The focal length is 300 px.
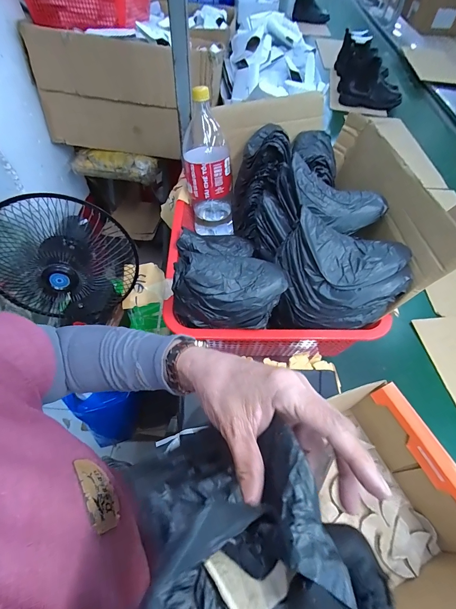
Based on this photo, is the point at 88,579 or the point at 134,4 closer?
the point at 88,579

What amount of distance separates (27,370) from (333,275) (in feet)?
1.224

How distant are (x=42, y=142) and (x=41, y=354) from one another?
1.202m

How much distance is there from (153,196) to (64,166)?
0.404 meters

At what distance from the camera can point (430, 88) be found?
5.232ft

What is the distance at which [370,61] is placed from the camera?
136.8 cm

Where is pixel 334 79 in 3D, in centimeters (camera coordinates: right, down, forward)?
(59.1, -125.3, 167.9)

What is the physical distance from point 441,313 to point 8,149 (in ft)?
4.755

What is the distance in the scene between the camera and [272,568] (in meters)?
0.160

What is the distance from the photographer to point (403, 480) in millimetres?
396

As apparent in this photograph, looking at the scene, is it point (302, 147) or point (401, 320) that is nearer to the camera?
point (302, 147)

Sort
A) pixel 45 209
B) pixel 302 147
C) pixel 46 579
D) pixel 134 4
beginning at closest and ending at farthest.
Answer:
1. pixel 46 579
2. pixel 45 209
3. pixel 302 147
4. pixel 134 4

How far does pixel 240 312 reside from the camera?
0.422 meters

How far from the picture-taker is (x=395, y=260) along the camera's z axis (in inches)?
16.52

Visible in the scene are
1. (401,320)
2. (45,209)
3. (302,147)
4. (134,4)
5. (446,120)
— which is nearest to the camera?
(45,209)

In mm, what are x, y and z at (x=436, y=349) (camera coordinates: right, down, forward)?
(467, 100, 676)

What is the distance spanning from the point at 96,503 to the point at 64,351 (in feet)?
0.531

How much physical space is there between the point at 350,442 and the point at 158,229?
52.50 inches

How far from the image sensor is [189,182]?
627 mm

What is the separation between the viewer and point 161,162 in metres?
1.188

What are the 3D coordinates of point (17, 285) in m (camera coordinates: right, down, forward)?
(-0.332, -0.030, 0.475)

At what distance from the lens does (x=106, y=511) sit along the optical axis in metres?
0.196
